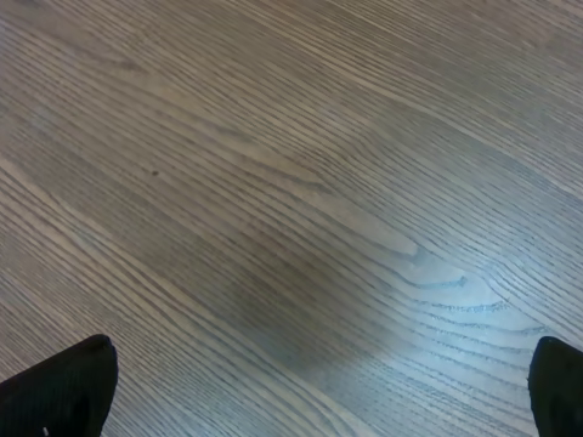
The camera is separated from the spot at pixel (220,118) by 306 mm.
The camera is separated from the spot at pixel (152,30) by 324 mm.
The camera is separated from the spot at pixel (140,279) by 300 mm.
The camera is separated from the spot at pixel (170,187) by 305 mm.
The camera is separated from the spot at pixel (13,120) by 332 mm.
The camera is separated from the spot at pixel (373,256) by 276 mm.
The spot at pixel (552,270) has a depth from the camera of 258 mm.
